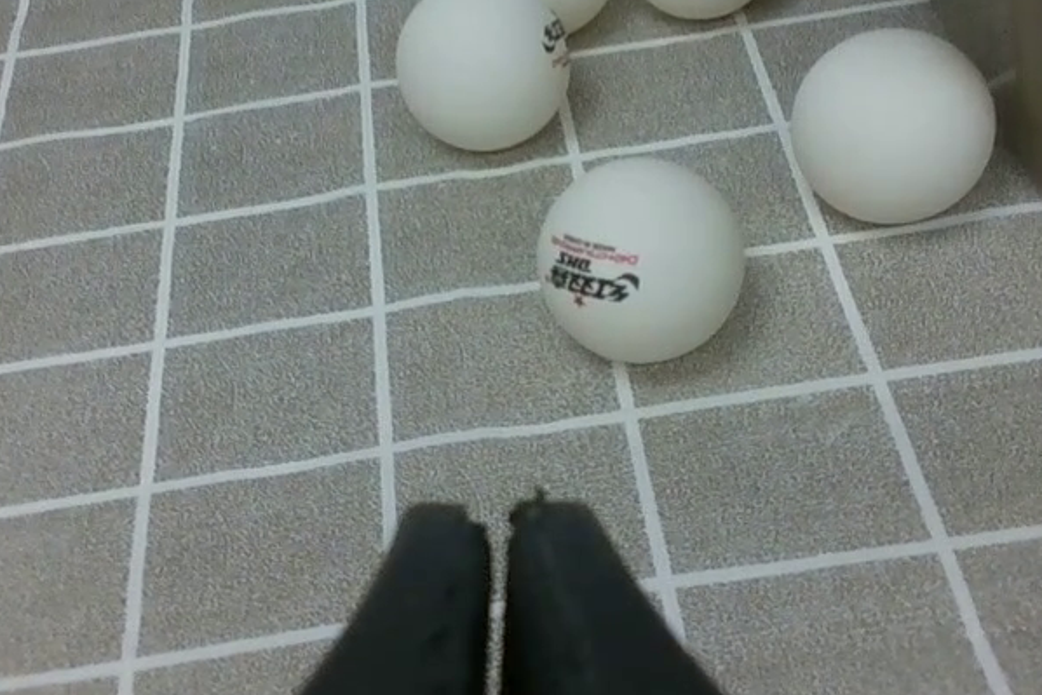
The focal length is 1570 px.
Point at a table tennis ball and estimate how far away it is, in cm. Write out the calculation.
Pixel: (640, 262)
Edges: (538, 286), (741, 236)
Span in the image = √((741 - 538)² + (286 - 236)²) = 209 px
Actual span ≈ 4.1 cm
Distance from the camera = focal length × actual span / span in the image = 1570 × 4.1 / 209 = 30.8 cm
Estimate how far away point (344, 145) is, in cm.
37.7
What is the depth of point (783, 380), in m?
0.307
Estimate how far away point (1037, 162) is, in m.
0.326
